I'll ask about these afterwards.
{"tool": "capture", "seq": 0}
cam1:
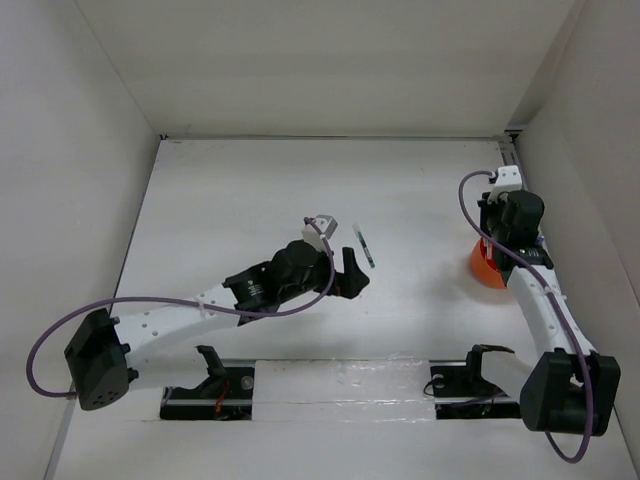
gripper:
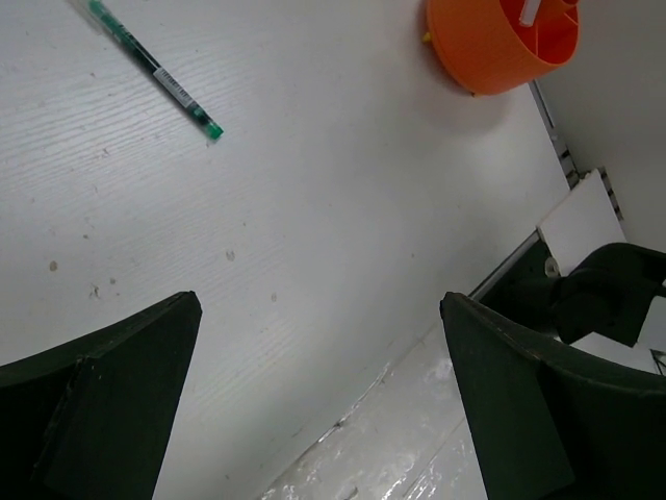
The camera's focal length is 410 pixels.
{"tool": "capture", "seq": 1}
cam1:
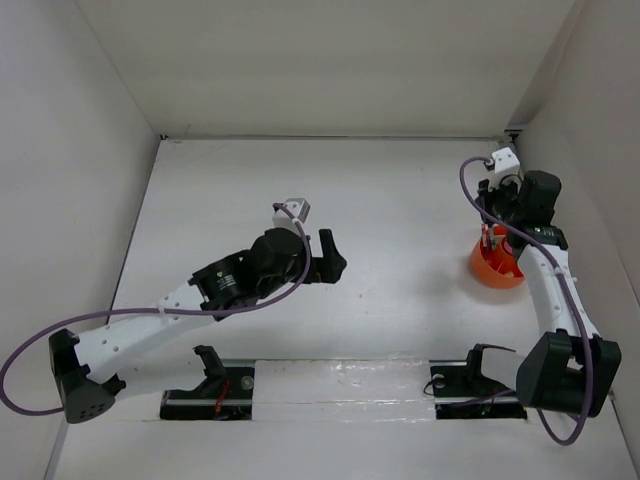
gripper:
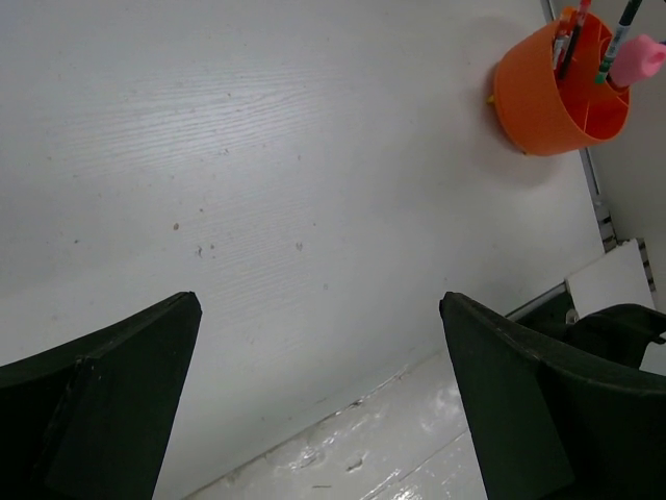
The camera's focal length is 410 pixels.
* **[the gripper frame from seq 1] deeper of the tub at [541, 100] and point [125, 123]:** The tub at [541, 100]
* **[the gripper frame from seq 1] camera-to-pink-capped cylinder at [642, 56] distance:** 39.4 cm
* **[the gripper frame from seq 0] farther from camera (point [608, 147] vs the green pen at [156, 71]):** Point [608, 147]
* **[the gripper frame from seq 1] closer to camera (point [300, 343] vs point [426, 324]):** Point [300, 343]
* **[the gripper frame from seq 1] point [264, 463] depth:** 34.9 cm
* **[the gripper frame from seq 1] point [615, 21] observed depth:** 58.5 cm
